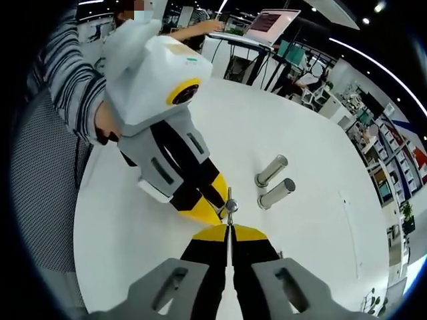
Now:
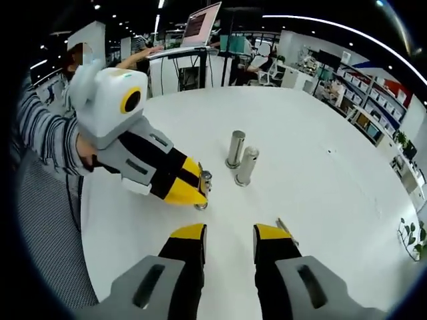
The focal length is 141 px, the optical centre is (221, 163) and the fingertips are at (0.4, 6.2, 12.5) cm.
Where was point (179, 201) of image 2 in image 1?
[194, 216]
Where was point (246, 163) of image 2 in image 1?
[278, 192]
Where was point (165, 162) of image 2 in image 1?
[195, 173]
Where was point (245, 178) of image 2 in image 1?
[268, 203]
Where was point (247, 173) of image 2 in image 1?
[273, 200]
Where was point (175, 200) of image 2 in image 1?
[191, 214]
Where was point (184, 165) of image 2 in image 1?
[214, 182]
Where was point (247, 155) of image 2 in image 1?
[284, 187]
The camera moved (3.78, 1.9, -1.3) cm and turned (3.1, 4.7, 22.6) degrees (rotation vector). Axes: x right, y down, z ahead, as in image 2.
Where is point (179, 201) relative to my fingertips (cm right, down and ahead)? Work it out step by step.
In image 1: (194, 216)
Lens distortion: too large to triangulate
Estimated depth ≈ 14.0 cm
Right of the camera ≈ -4.5 cm
Down from the camera ≈ 4.1 cm
From the fingertips = (right, down, depth) − fingertips = (-4.5, 4.1, 14.0) − (0.4, 6.2, 12.5) = (-4.9, -2.1, 1.5) cm
Between the fingers? no
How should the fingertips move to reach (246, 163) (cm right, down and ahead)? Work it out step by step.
In image 1: (278, 192)
Lens distortion: too large to triangulate
Estimated depth ≈ 19.0 cm
Right of the camera = (x − centre x) × depth / focal length = (246 − 221) × 19.0 / 141 = 3.4 cm
Down from the camera = (y − centre y) × depth / focal length = (163 − 163) × 19.0 / 141 = 0.0 cm
From the fingertips = (right, down, depth) − fingertips = (3.4, 0.0, 19.0) − (0.4, 6.2, 12.5) = (3.0, -6.2, 6.5) cm
Between the fingers? no
